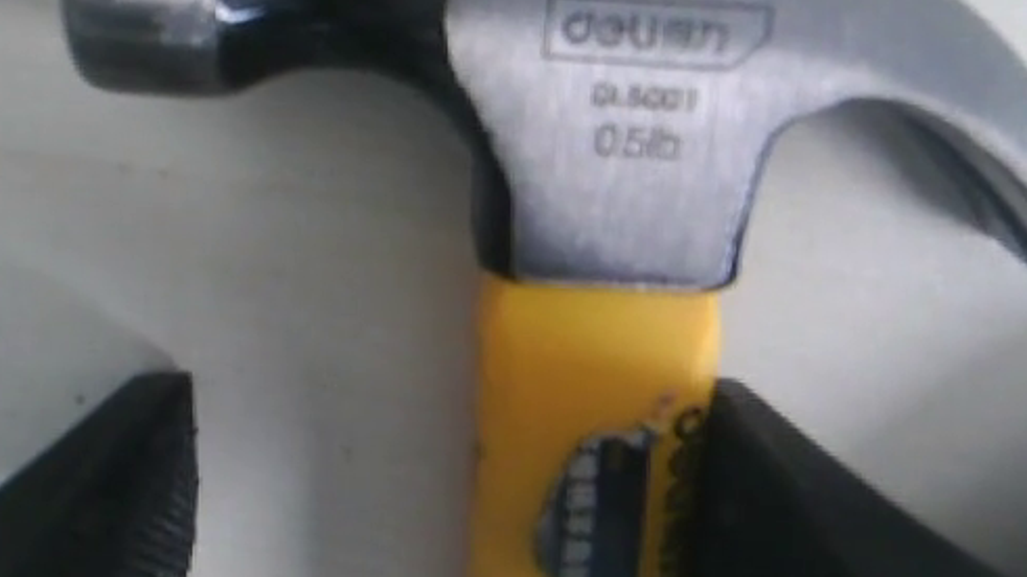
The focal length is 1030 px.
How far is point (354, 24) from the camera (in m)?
0.092
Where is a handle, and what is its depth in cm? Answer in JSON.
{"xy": [597, 373], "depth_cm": 10.3}
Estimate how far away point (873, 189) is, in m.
0.122
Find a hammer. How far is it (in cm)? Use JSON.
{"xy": [620, 42], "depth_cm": 9.0}
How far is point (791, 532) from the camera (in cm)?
8.8
